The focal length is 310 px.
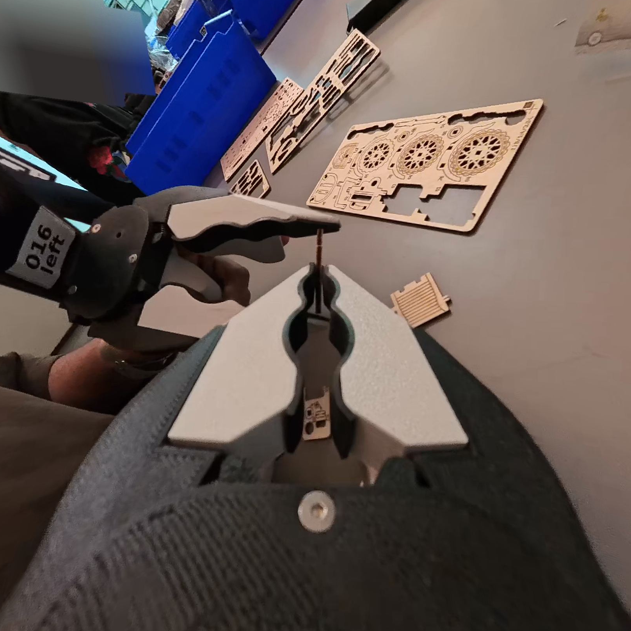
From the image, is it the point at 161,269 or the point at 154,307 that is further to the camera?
the point at 161,269

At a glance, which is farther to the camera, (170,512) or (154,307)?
(154,307)

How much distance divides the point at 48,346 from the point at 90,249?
179.25 inches

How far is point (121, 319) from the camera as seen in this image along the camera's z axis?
175mm

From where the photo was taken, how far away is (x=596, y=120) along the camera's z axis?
15.2 cm

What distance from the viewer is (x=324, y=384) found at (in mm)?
206

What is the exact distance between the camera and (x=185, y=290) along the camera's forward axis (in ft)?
0.549

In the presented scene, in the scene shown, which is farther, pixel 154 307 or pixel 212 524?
pixel 154 307

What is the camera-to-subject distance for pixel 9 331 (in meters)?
3.317

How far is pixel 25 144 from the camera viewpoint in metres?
0.866

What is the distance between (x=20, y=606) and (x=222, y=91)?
22.49 inches

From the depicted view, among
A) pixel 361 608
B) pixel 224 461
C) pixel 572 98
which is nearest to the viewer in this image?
pixel 361 608

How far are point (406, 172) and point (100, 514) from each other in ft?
0.791

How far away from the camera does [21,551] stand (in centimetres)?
18.4

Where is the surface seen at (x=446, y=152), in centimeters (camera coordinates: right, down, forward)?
(8.9, -11.2, 20.5)

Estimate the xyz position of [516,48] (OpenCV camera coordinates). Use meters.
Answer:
(0.137, -0.183, 0.199)

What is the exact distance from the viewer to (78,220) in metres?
0.992

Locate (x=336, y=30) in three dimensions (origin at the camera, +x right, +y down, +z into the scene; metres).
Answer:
(0.030, -0.396, 0.407)

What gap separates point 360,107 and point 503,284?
0.800 feet

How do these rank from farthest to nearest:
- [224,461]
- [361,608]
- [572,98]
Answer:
[572,98], [224,461], [361,608]

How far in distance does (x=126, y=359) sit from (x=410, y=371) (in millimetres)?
270

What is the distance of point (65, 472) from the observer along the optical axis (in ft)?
0.741

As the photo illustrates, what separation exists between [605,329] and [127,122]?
121.6cm
